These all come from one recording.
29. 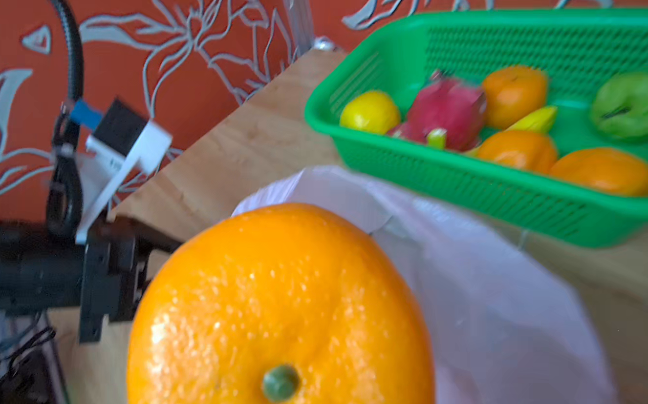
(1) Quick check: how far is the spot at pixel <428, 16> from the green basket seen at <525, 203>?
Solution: Roughly 31.8 cm in a straight line.
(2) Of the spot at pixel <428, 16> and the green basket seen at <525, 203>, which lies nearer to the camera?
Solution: Closer: the green basket seen at <525, 203>
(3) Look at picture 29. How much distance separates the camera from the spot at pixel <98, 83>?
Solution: It's about 51.2 cm away.
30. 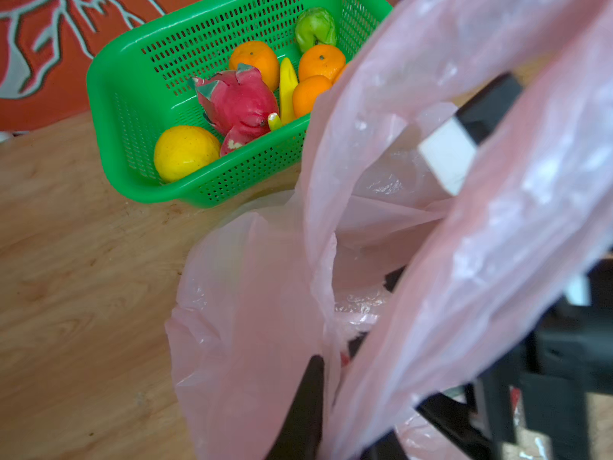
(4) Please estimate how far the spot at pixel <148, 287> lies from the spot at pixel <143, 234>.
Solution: About 7.1 cm, straight-line.
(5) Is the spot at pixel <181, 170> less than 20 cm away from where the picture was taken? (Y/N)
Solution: N
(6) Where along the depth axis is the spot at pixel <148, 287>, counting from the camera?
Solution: Estimated at 34.0 cm.
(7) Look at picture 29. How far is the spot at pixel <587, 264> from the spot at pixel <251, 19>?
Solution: That's roughly 67.5 cm.
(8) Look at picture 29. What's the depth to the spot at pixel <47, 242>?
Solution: 18.7 cm from the camera.
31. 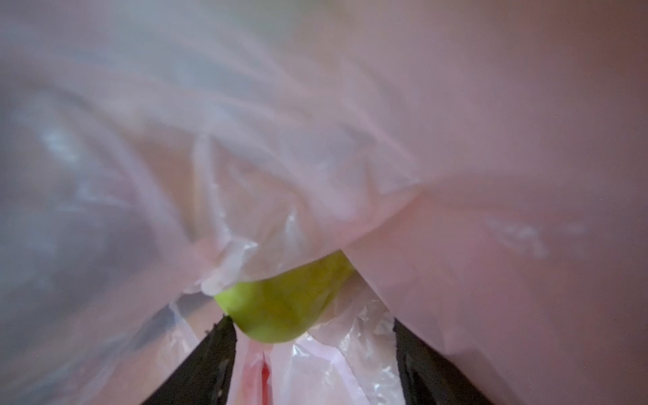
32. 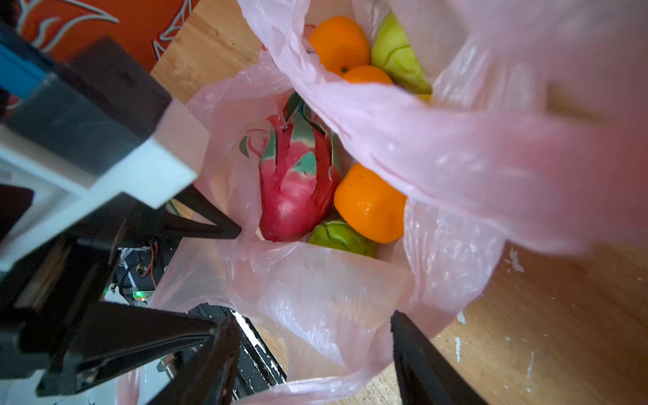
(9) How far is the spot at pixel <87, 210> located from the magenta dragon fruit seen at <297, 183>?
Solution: That's roughly 13.5 cm.
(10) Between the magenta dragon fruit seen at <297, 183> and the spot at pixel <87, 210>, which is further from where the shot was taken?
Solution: Farther: the magenta dragon fruit seen at <297, 183>
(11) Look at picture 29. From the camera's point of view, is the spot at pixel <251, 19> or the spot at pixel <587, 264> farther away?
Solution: The spot at pixel <251, 19> is deeper.
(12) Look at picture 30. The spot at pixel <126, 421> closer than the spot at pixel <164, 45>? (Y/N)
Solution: Y
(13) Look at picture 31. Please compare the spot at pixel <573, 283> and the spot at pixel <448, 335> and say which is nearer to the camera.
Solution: The spot at pixel <573, 283>, by the look of it.
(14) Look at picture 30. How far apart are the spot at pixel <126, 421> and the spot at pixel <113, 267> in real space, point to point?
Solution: Best guess: 16.5 cm.
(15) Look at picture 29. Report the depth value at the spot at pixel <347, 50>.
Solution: About 75.6 cm from the camera.
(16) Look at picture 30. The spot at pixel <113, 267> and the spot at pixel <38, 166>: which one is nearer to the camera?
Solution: The spot at pixel <113, 267> is closer.
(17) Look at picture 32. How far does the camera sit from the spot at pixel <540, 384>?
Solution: Somewhere near 17.9 cm.
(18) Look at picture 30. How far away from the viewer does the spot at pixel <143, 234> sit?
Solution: 36.9 cm, roughly.
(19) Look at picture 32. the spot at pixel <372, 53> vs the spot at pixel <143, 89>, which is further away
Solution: It's the spot at pixel <372, 53>.
